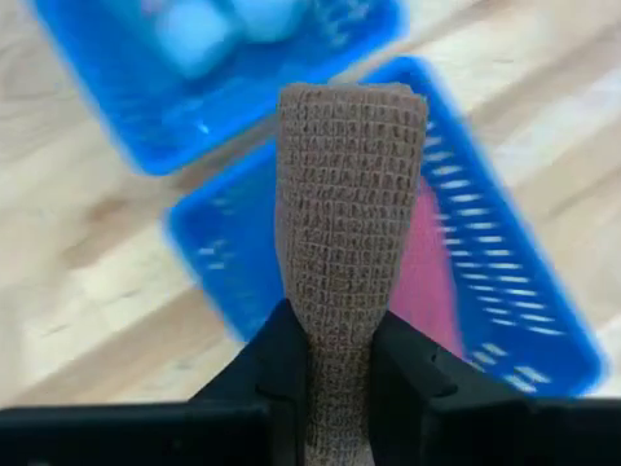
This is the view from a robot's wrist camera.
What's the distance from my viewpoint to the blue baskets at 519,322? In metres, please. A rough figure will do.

Its depth is about 0.19 metres.

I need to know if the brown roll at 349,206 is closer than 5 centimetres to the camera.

No

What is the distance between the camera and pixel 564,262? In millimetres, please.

Around 243 millimetres.

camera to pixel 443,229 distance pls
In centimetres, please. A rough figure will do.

It's 18 centimetres away.

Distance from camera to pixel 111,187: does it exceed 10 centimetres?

Yes

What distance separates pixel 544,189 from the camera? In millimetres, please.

The depth is 238 millimetres.

